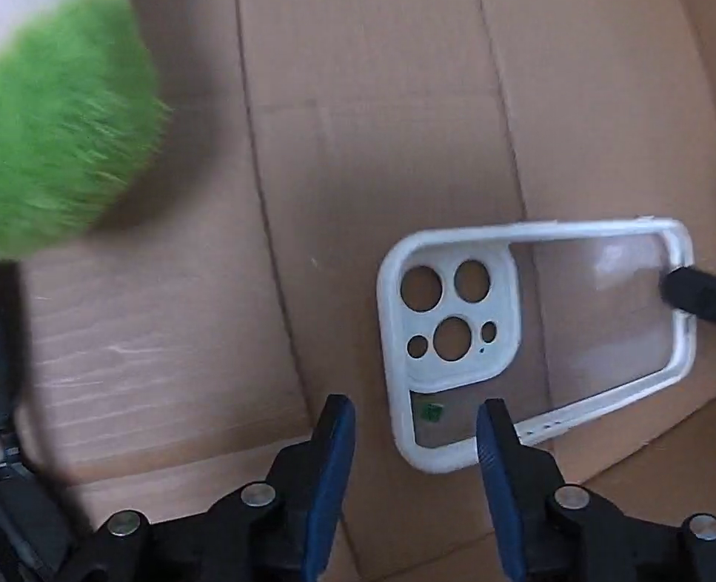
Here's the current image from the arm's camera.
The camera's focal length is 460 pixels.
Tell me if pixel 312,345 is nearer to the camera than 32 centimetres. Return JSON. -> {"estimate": true}
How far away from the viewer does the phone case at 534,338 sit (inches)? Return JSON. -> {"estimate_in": 5.9}
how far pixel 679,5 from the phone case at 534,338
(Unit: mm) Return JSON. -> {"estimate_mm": 214}
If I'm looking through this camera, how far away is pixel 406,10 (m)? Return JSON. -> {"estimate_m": 0.133}
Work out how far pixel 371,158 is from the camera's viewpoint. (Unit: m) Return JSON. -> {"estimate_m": 0.131}
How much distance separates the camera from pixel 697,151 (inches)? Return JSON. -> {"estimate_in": 6.8}
